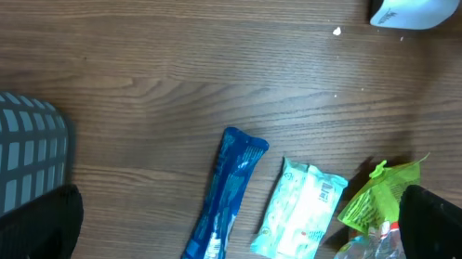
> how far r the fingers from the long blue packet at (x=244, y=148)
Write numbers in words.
twenty-eight centimetres
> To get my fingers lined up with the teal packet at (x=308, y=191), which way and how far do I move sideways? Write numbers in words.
right nine centimetres
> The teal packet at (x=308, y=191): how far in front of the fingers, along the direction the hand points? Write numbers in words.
twenty-one centimetres
